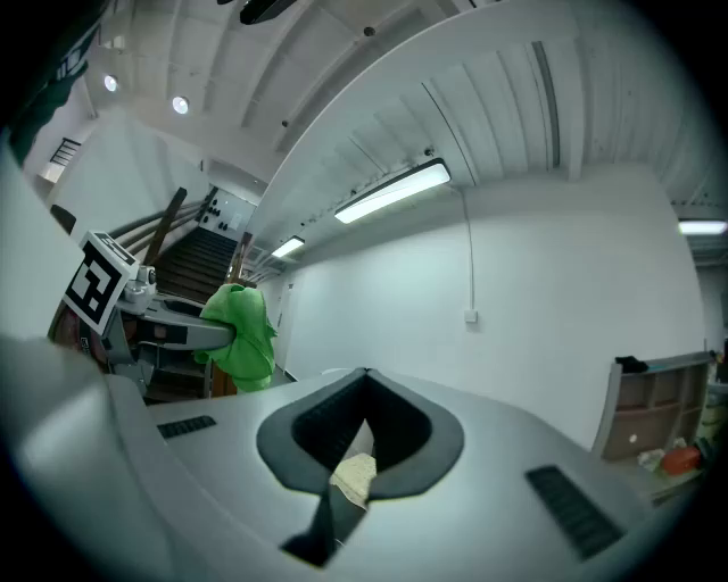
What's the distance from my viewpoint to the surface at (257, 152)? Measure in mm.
3465 millimeters

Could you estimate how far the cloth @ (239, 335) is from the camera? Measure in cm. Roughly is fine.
16 centimeters

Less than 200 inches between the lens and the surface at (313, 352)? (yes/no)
yes

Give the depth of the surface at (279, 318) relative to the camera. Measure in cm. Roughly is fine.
366 centimeters

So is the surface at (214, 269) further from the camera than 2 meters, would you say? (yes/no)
yes

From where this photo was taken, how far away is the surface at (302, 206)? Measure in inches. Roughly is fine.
81 inches

